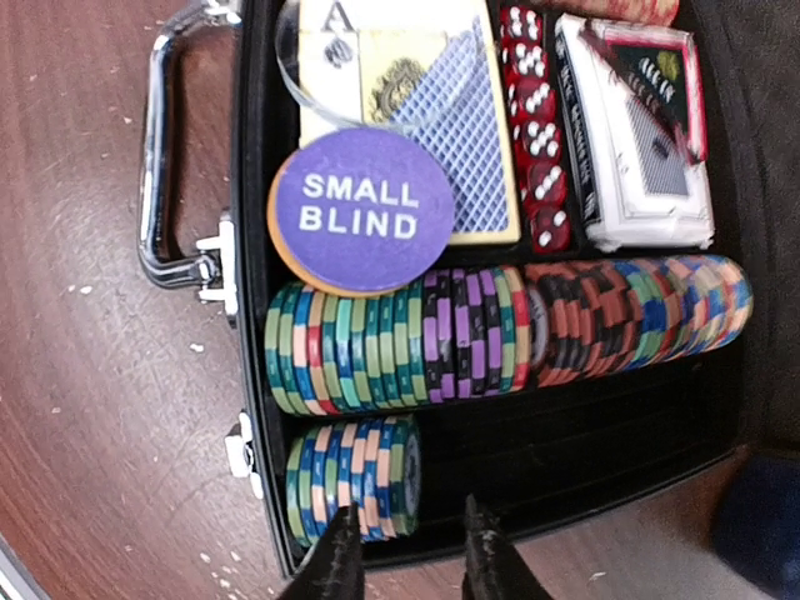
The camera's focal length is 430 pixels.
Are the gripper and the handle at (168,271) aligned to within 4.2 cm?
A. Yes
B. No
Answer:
B
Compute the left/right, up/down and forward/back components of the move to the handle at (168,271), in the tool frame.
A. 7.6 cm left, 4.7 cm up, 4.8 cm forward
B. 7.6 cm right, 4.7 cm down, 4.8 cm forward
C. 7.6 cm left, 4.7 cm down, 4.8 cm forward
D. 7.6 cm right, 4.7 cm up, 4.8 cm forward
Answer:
A
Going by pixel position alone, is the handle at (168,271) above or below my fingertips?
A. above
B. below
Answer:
A
